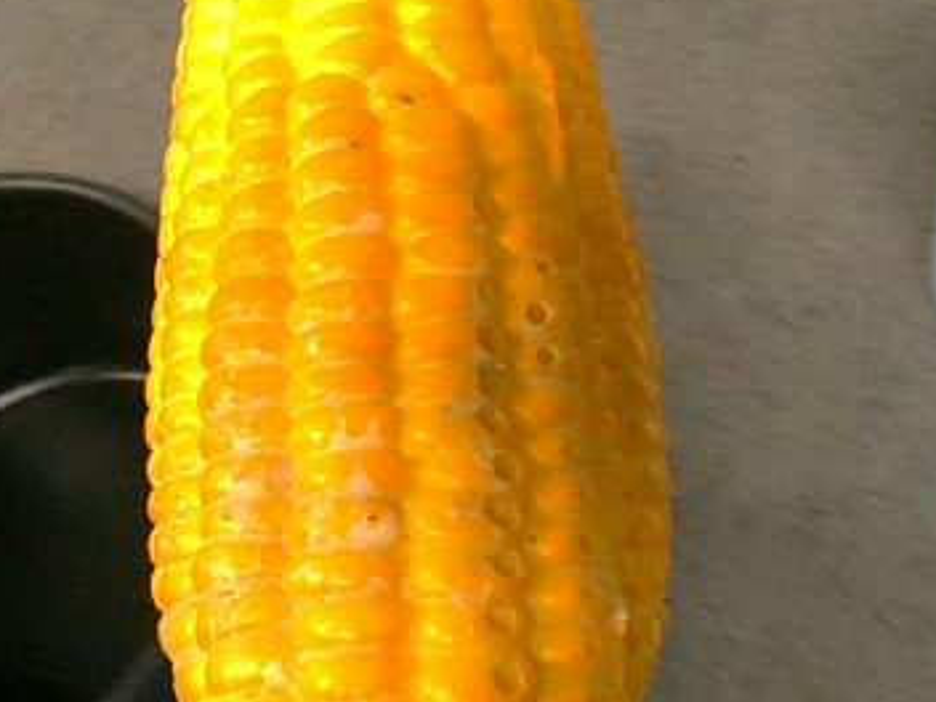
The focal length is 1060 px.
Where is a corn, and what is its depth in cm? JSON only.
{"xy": [405, 392], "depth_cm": 8.0}
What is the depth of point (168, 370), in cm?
9.1
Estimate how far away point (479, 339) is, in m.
0.08
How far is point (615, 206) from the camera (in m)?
0.10
